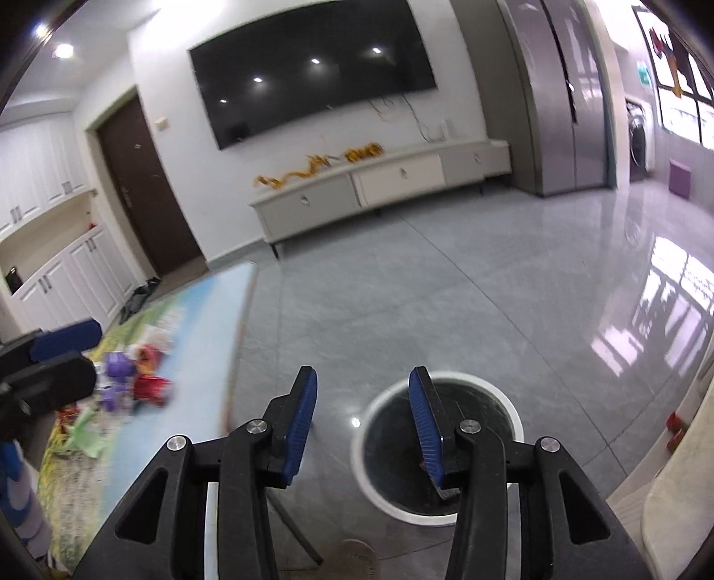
In camera coordinates, the red snack packet near (151, 385) has a depth of 25.2 centimetres.
Seen from the camera, the point at (565, 326) lies at a depth of 71.0 centimetres.
The distance between the lens and the point at (574, 421) is 47.9 centimetres.
The z-distance from the camera to the point at (172, 264) is 243.6 centimetres.
